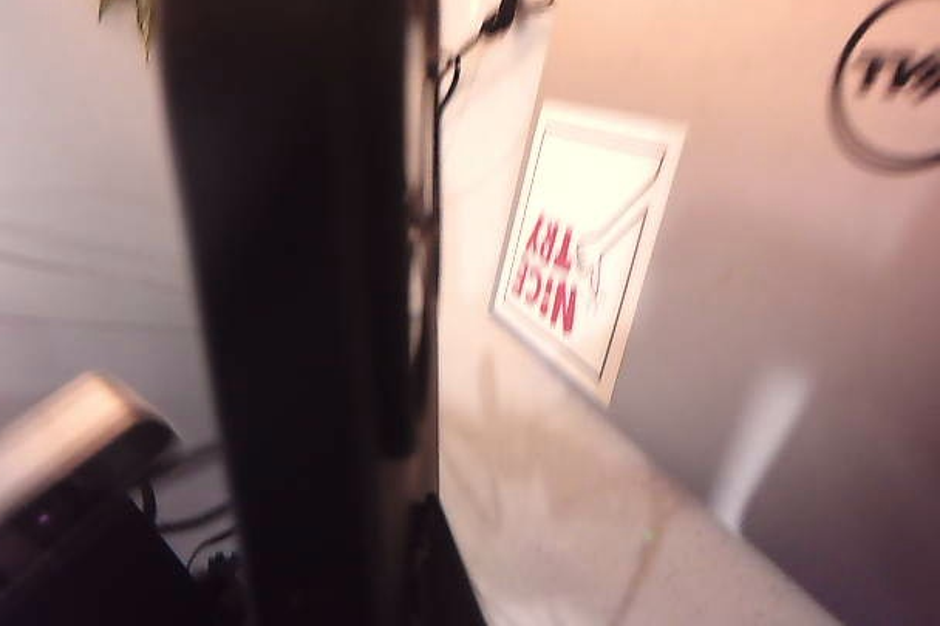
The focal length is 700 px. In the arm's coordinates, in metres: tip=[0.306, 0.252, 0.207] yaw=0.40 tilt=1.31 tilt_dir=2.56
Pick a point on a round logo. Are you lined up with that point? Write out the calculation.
Round logo: pixel (886, 78)
Spot straight below the gripper: (888, 541)
Error right in the image ≈ 0.024 m
Error up in the image ≈ 0.091 m
Image right, in the arm's axes = (cos(yaw), sin(yaw)) = (cos(0.40), sin(0.40)) = (0.921, 0.389)
Image up, in the arm's axes = (-sin(yaw), cos(yaw)) = (-0.389, 0.921)
Move = error right × image right + error up × image up = 0.024 × (0.921, 0.389) + 0.091 × (-0.389, 0.921) = (-0.013, 0.093) m
Target = tip + move = (0.306, 0.252) + (-0.013, 0.093) = (0.293, 0.345) m
Length of the move = √((-0.013)² + 0.093²) = 0.094 m
Lined up (within 0.02 m)? 0.094 ≥ 0.02, so no
